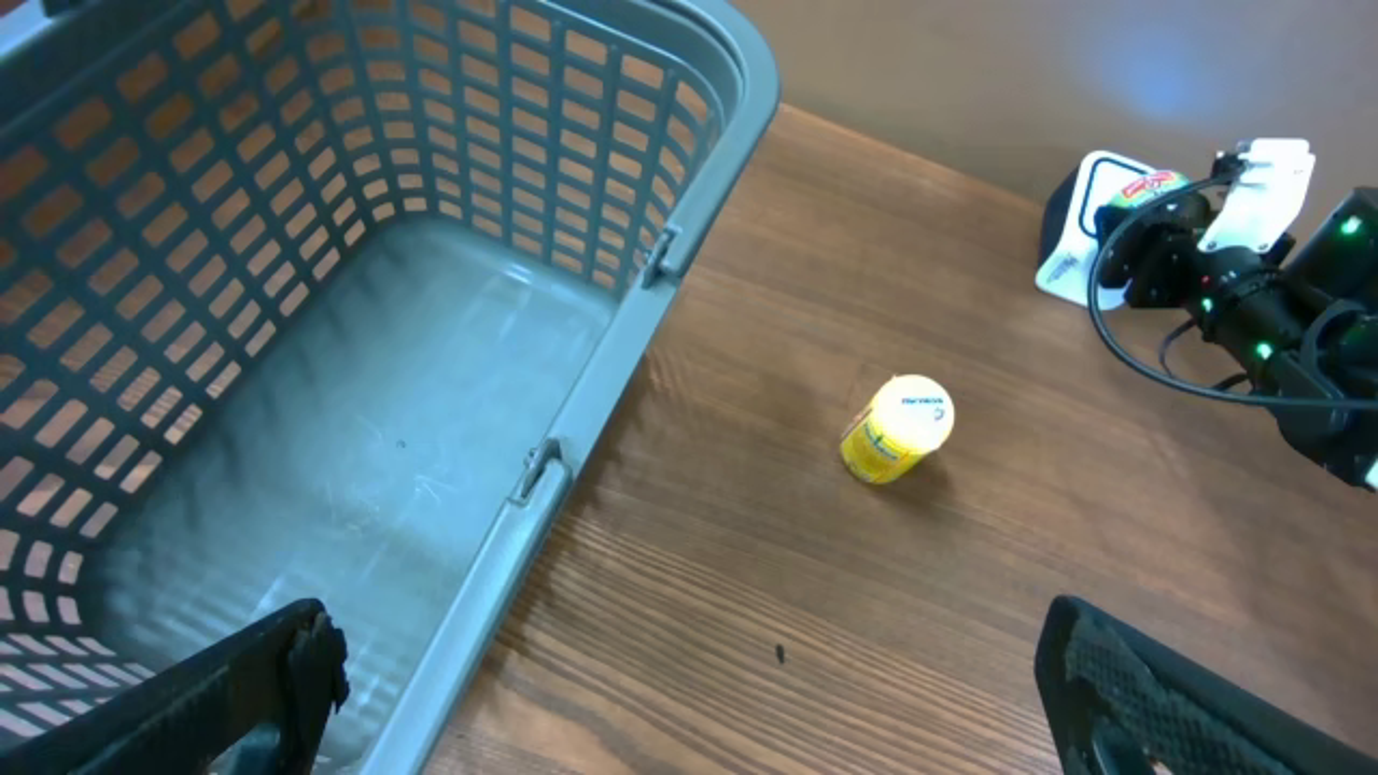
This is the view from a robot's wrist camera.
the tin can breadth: 2.0 inches
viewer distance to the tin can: 19.2 inches
